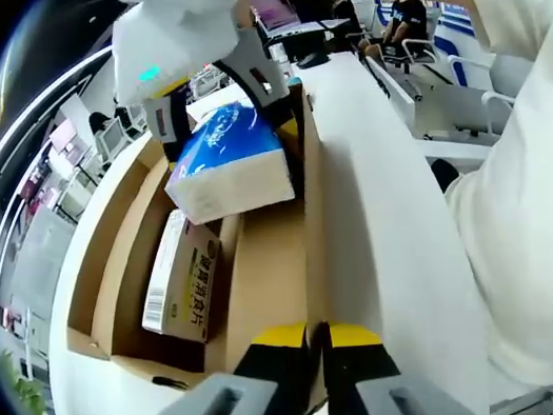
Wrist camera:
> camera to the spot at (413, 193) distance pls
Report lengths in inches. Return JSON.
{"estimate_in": 7.7}
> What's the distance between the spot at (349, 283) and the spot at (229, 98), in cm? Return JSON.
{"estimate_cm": 61.6}
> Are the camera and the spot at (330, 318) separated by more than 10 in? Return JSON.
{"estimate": false}
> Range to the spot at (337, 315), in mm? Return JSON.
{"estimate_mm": 156}
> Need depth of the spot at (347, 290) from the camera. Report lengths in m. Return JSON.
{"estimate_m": 0.166}
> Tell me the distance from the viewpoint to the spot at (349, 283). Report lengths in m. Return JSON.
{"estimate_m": 0.168}
